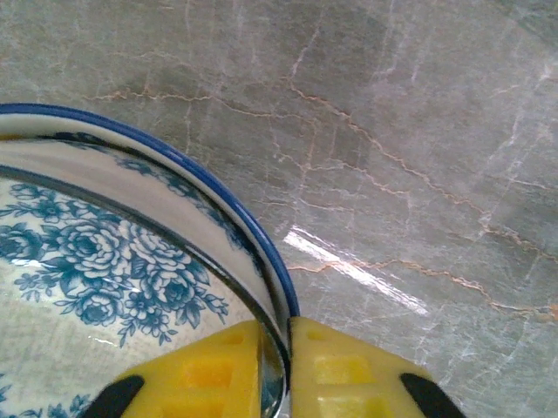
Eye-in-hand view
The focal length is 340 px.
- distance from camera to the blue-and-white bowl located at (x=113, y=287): 13.9 cm
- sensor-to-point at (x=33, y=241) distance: 12.4 cm
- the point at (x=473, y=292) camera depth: 15.0 cm
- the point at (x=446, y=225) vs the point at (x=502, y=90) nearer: the point at (x=502, y=90)
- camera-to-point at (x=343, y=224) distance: 14.1 cm
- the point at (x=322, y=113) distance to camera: 12.1 cm
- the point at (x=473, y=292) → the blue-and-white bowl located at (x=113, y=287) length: 15.4 cm
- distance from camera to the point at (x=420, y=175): 12.8 cm
